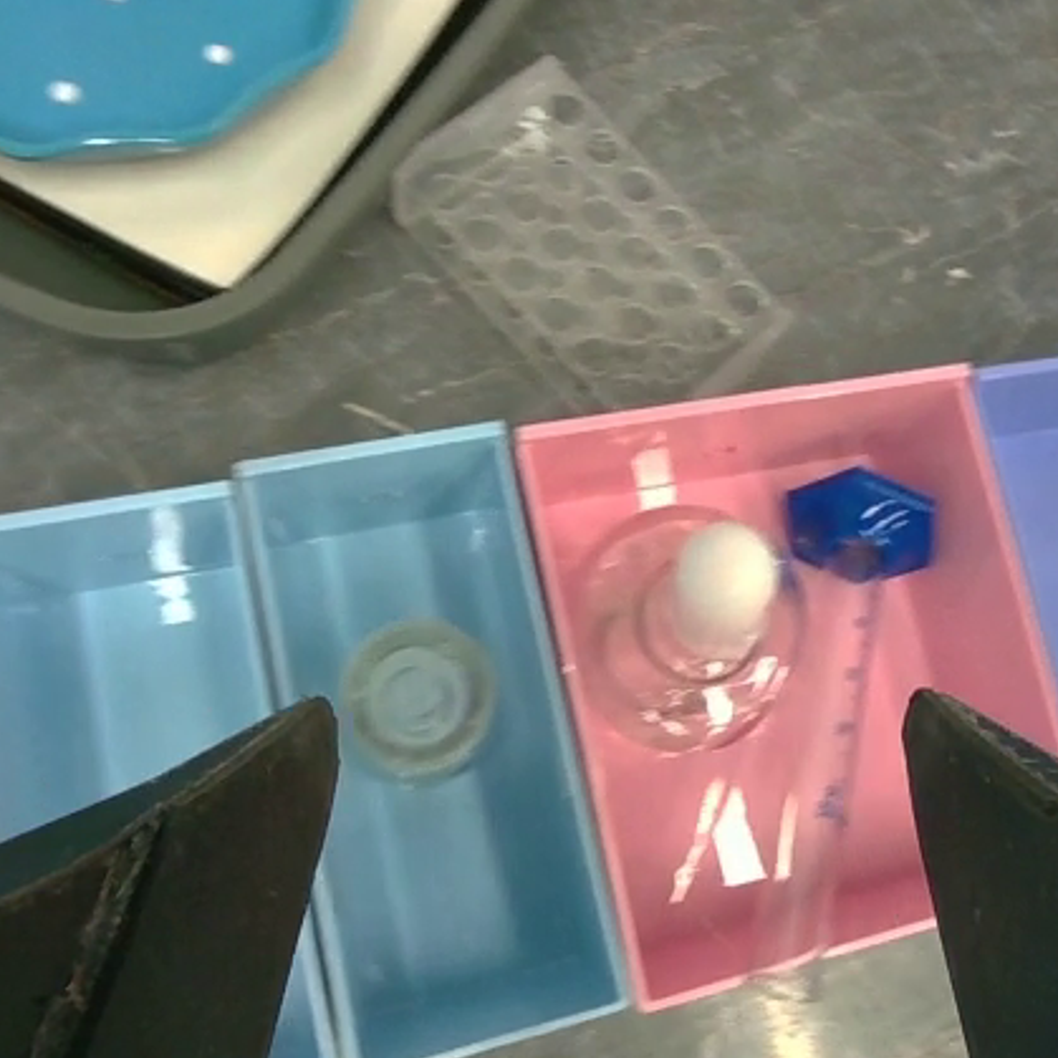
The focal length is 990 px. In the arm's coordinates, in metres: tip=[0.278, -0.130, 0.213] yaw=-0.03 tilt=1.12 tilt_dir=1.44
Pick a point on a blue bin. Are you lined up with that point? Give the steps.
Blue bin: at (460, 907)
Spot straight below the gripper: (513, 779)
Offset right in the image ≈ -0.017 m
Offset up in the image ≈ -0.042 m
Image right, in the arm's axes = (cos(yaw), sin(yaw)) = (cos(-0.03), sin(-0.03)) = (1.000, -0.030)
Image up, in the arm's axes = (-sin(yaw), cos(yaw)) = (0.030, 1.000)
Move = offset right · image right + offset up · image up = -0.017 · (1.000, -0.030) + (-0.042) · (0.030, 1.000) = (-0.018, -0.041) m
New position = tip + move = (0.278, -0.130) + (-0.018, -0.041) = (0.260, -0.171) m
Length of the move = √((-0.018)² + (-0.041)²) = 0.045 m
Lined up (within 0.02 m)? 0.045 ≥ 0.02, so no
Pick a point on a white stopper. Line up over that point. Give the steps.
White stopper: at (725, 579)
Spot straight below the gripper: (513, 779)
Offset right in the image ≈ 0.044 m
Offset up in the image ≈ 0.045 m
Image right, in the arm's axes = (cos(yaw), sin(yaw)) = (cos(-0.03), sin(-0.03)) = (1.000, -0.030)
Image up, in the arm's axes = (-sin(yaw), cos(yaw)) = (0.030, 1.000)
Move = offset right · image right + offset up · image up = 0.044 · (1.000, -0.030) + 0.045 · (0.030, 1.000) = (0.045, 0.044) m
New position = tip + move = (0.278, -0.130) + (0.045, 0.044) = (0.323, -0.086) m
Length of the move = √(0.045² + 0.044²) = 0.063 m
Lined up before moving (within 0.02 m)? 0.063 ≥ 0.02, so no
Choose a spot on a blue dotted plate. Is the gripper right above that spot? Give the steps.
Blue dotted plate: at (41, 71)
Spot straight below the gripper: (513, 779)
Offset right in the image ≈ -0.157 m
Offset up in the image ≈ 0.214 m
Image right, in the arm's axes = (cos(yaw), sin(yaw)) = (cos(-0.03), sin(-0.03)) = (1.000, -0.030)
Image up, in the arm's axes = (-sin(yaw), cos(yaw)) = (0.030, 1.000)
Move = offset right · image right + offset up · image up = -0.157 · (1.000, -0.030) + 0.214 · (0.030, 1.000) = (-0.151, 0.219) m
New position = tip + move = (0.278, -0.130) + (-0.151, 0.219) = (0.127, 0.089) m
Length of the move = √((-0.151)² + 0.219²) = 0.266 m
Lined up (within 0.02 m)? 0.266 ≥ 0.02, so no
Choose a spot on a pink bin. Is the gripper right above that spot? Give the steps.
Pink bin: at (955, 622)
Spot straight below the gripper: (513, 779)
Offset right in the image ≈ 0.152 m
Offset up in the image ≈ 0.054 m
Image right, in the arm's axes = (cos(yaw), sin(yaw)) = (cos(-0.03), sin(-0.03)) = (1.000, -0.030)
Image up, in the arm's axes = (-sin(yaw), cos(yaw)) = (0.030, 1.000)
Move = offset right · image right + offset up · image up = 0.152 · (1.000, -0.030) + 0.054 · (0.030, 1.000) = (0.154, 0.049) m
New position = tip + move = (0.278, -0.130) + (0.154, 0.049) = (0.432, -0.081) m
Length of the move = √(0.154² + 0.049²) = 0.162 m
Lined up (within 0.02 m)? 0.162 ≥ 0.02, so no
